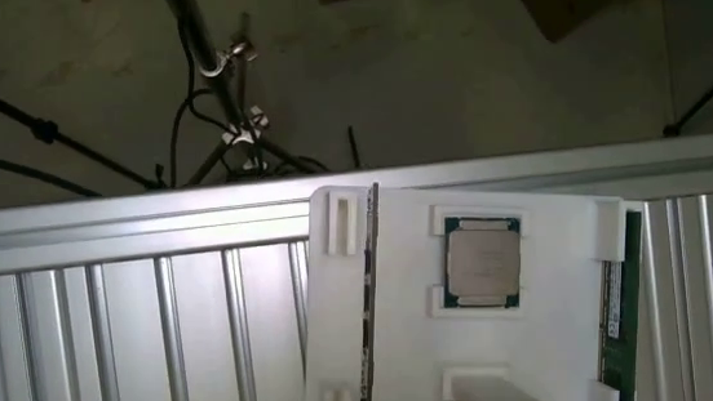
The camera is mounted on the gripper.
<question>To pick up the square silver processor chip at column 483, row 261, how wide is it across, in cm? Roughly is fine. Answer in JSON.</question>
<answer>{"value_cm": 4}</answer>
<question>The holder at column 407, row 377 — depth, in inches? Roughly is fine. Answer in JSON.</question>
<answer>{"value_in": 12}</answer>
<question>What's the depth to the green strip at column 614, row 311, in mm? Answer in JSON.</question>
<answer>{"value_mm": 296}</answer>
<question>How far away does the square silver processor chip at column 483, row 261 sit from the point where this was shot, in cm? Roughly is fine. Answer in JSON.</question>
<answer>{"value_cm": 29}</answer>
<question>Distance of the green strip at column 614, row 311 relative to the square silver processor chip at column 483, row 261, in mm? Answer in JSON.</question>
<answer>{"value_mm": 85}</answer>
